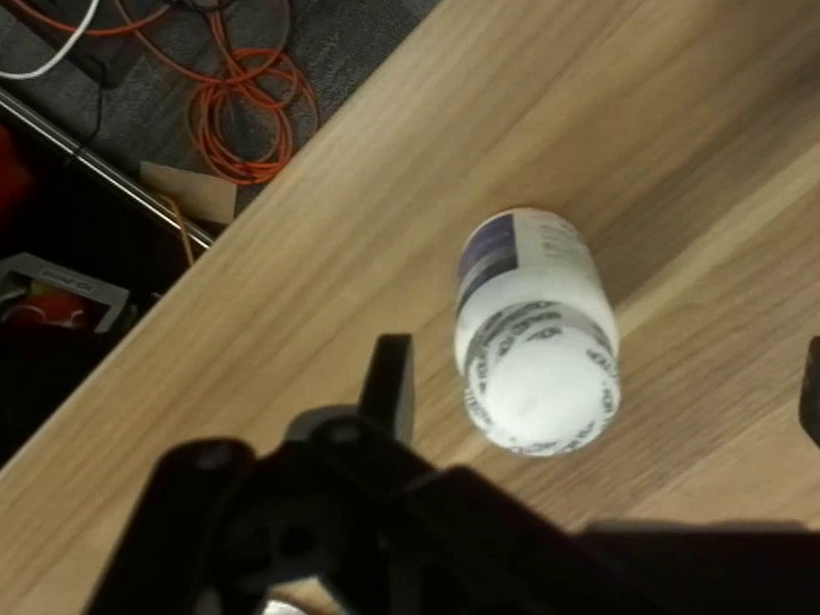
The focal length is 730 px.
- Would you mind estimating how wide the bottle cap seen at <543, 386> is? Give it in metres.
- Roughly 0.04 m.
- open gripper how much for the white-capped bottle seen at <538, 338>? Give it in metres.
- 0.04 m
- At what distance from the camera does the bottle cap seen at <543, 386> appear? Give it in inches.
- The bottle cap seen at <543, 386> sits about 7 in away.
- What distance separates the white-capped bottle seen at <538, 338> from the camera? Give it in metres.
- It's roughly 0.18 m from the lens.
